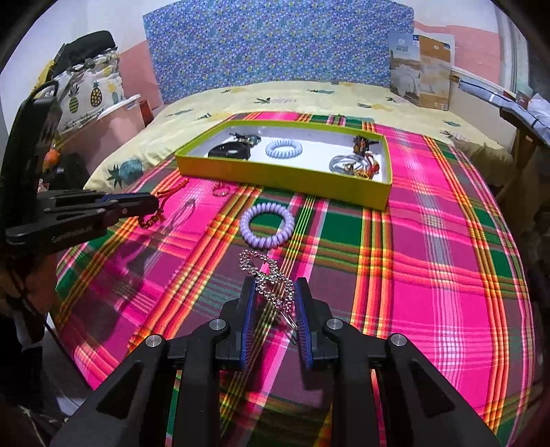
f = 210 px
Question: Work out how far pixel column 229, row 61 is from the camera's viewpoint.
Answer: 107.8 cm, roughly.

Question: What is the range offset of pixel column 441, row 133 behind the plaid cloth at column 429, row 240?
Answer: That's about 41.7 cm.

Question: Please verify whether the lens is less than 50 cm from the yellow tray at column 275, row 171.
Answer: yes

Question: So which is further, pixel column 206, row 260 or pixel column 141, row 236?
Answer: Pixel column 141, row 236 is further away.

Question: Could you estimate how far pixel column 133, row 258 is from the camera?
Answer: Looks like 18.3 cm.

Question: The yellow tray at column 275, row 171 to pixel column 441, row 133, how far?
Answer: It's about 83.9 cm.

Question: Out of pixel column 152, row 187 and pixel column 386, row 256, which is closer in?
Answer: That's pixel column 386, row 256.

